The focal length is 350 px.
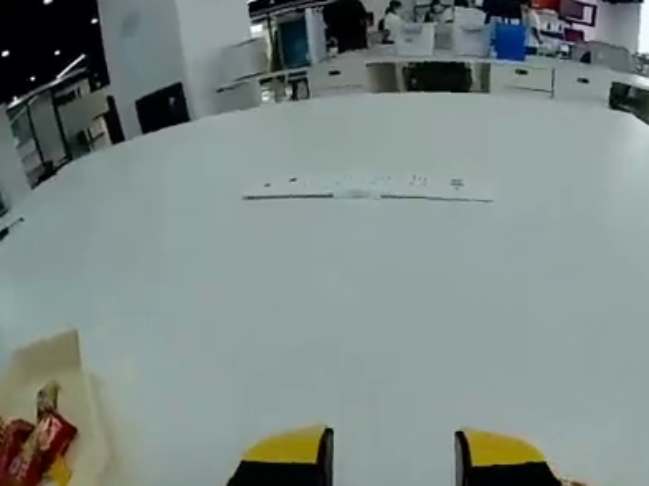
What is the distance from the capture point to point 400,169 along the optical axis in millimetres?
416

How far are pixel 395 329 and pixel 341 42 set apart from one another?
4629 mm

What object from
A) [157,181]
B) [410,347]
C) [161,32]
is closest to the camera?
[410,347]

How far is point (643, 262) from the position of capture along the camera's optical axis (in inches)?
8.00

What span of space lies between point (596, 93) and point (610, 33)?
205.14 inches

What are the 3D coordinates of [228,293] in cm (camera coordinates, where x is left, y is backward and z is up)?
(8.0, -27.8, -3.9)

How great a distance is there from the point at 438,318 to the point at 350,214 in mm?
162

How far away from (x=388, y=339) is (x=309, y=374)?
0.053 meters

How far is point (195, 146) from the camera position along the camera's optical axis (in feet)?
2.528

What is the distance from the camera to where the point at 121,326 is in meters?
0.272

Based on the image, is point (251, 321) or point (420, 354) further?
point (251, 321)

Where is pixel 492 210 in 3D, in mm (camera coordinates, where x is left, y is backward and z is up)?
(-159, -305, 34)

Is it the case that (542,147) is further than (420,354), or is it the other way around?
(542,147)

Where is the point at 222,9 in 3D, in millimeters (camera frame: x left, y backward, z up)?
(1045, -2594, 2133)

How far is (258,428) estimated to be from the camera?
172 millimetres

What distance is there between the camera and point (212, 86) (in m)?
2.734

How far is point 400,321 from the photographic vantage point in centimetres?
21.7

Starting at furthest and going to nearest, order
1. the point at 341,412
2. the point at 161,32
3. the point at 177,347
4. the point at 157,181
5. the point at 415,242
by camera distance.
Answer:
the point at 161,32
the point at 157,181
the point at 415,242
the point at 177,347
the point at 341,412

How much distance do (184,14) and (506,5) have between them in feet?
15.402

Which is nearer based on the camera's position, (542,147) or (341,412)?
(341,412)

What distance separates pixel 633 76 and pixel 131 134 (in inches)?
174.88

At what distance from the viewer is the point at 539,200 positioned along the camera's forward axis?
308 mm

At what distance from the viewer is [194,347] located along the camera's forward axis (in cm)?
23.4
